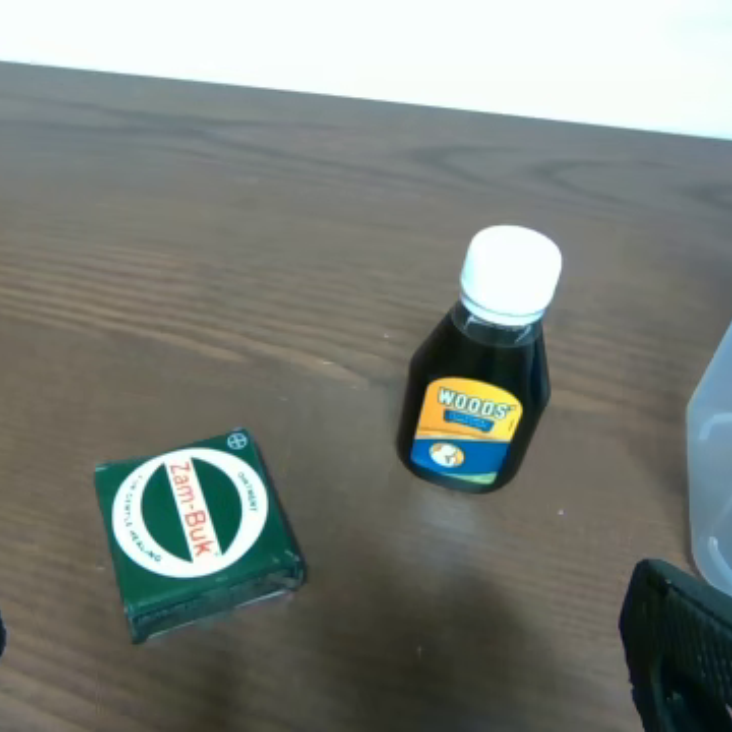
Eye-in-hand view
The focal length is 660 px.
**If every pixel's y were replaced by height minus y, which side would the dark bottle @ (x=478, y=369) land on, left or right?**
Right.

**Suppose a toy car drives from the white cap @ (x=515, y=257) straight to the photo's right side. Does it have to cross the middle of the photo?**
No.

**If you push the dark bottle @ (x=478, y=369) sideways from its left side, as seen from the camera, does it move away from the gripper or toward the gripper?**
Away from the gripper.

